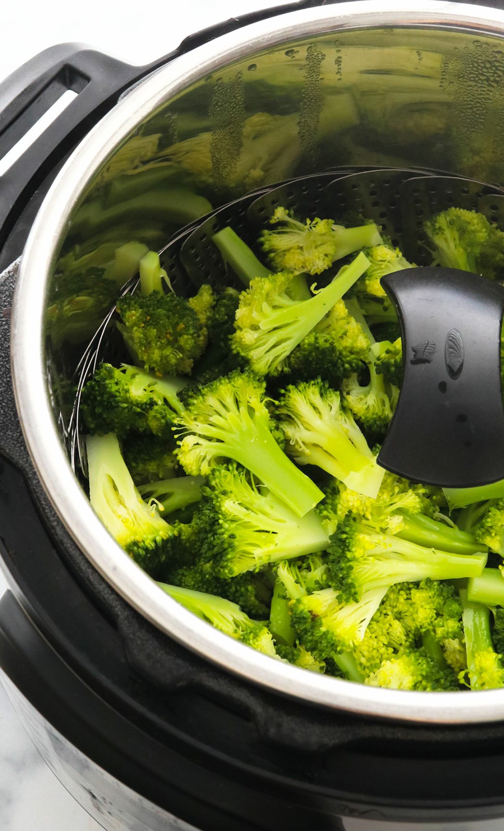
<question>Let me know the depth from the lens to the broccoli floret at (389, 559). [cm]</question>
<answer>34.5 centimetres</answer>
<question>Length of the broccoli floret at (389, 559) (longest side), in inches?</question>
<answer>2.0 inches</answer>
